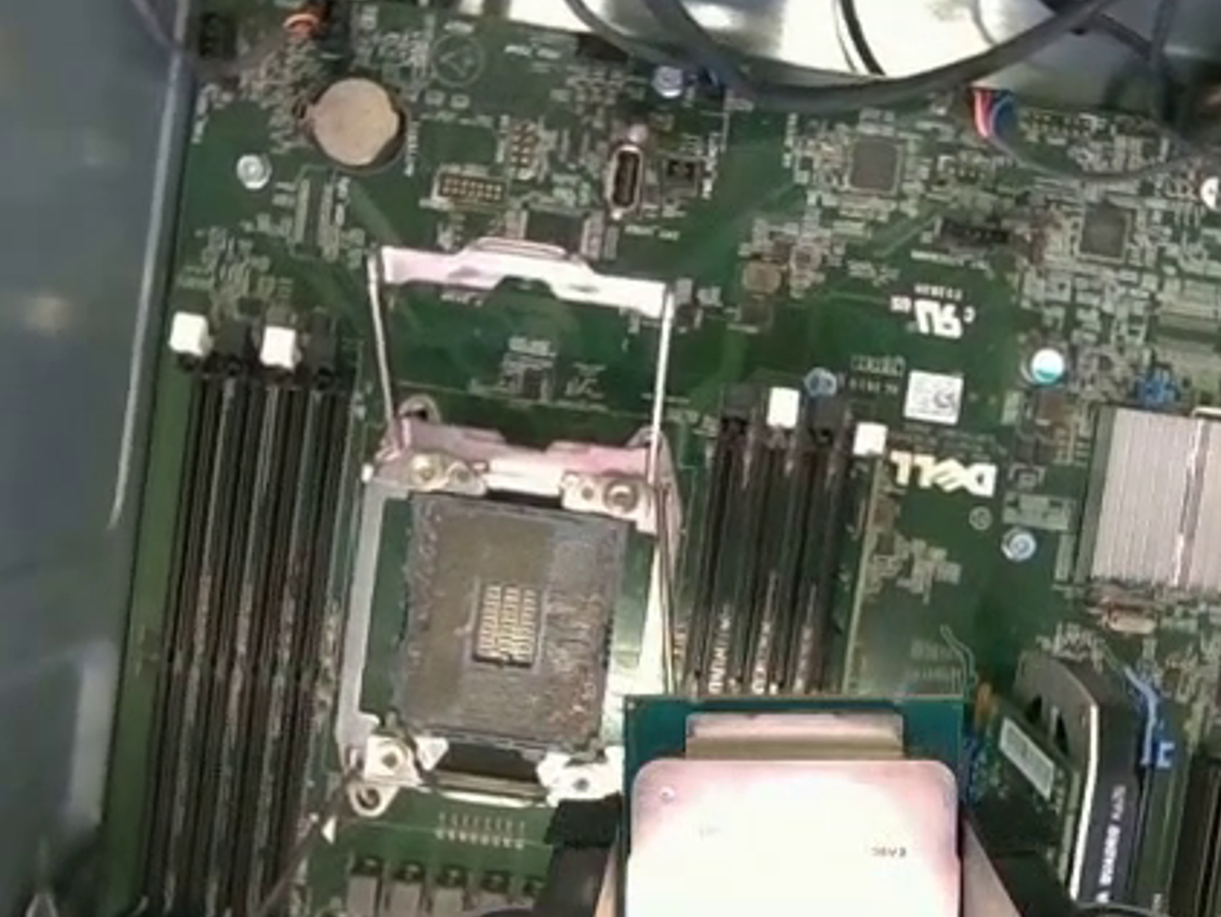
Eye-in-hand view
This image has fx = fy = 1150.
The open socket has a width of 3.0 in.
Between the cpu and the open socket, the one that comes first in depth is the cpu.
The vector from the cpu seen at (791, 915) to the open socket seen at (504, 608) has a length of 5.9 in.
